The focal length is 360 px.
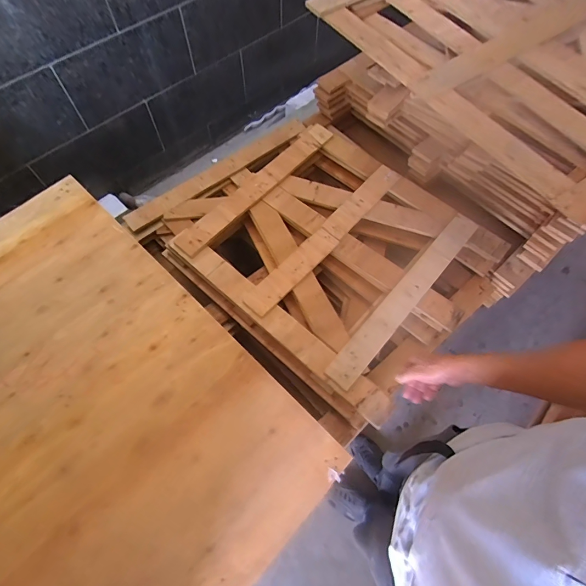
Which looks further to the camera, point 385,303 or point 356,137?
point 356,137

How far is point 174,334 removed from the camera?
2.824ft

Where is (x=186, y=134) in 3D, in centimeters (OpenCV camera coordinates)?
(-64.1, -95.5, 216.4)

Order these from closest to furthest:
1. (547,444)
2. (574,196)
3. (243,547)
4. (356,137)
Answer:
(547,444)
(243,547)
(574,196)
(356,137)

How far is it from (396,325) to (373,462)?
580 mm

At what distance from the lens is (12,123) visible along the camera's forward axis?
1.491 meters

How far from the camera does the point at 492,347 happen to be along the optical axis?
5.259 feet

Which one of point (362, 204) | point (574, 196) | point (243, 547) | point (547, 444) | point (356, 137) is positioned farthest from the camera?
point (356, 137)

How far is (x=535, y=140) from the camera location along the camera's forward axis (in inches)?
39.95

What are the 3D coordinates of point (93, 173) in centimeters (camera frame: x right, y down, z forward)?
(-106.5, -63.6, 191.8)

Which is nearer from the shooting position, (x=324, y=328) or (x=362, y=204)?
(x=324, y=328)

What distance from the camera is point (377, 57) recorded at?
1.099 m

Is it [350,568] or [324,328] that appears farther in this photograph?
[350,568]

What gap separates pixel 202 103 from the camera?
7.027ft

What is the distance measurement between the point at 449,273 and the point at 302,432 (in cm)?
79.7

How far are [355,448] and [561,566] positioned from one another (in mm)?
1170

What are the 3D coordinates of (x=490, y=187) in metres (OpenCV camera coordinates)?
(0.700, -0.374, 1.274)

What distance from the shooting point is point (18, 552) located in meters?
0.667

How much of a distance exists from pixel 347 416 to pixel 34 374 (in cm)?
77.0

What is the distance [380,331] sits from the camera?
1017 mm

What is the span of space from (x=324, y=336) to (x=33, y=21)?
157.1 centimetres

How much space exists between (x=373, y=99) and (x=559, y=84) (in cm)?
53.7

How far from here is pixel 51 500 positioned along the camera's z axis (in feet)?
2.319
